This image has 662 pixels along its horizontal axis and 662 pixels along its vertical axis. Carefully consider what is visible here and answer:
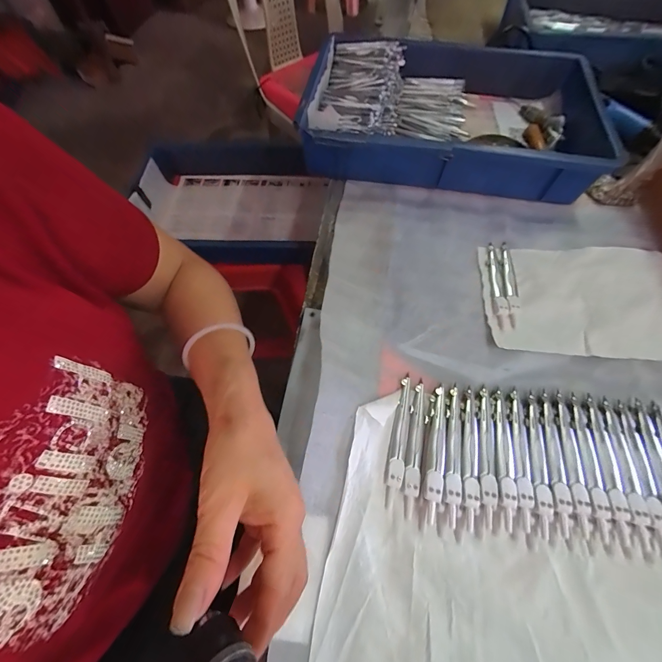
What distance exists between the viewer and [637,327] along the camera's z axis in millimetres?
352

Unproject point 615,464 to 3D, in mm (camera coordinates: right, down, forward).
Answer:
(266, 125, 289)

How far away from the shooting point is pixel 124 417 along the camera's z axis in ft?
0.782

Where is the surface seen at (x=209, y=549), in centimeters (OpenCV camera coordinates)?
(-6.6, 11.9, 16.9)

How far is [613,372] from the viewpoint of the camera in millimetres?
336

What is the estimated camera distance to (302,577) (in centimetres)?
20.2

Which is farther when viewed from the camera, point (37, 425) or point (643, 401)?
point (643, 401)

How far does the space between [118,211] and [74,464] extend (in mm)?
195

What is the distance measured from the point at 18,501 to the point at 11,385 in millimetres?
69

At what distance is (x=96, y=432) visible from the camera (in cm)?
21.1

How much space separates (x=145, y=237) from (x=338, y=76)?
0.455m

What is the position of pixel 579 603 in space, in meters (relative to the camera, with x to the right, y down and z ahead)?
(0.199, 0.218, 0.248)

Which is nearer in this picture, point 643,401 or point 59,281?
point 59,281

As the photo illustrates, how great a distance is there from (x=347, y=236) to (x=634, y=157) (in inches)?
19.07

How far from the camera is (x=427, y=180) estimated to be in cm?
45.6

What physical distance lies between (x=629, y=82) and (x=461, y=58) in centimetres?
30.9

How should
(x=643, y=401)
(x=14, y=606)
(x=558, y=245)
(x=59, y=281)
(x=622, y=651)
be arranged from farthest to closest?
(x=558, y=245)
(x=643, y=401)
(x=622, y=651)
(x=59, y=281)
(x=14, y=606)

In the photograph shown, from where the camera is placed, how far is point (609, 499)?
271mm

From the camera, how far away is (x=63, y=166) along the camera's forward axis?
21.8 cm

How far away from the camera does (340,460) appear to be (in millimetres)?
280

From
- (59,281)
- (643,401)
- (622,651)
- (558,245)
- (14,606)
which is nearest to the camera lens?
(14,606)

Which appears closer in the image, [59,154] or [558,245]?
[59,154]

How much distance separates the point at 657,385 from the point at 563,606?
0.243 metres
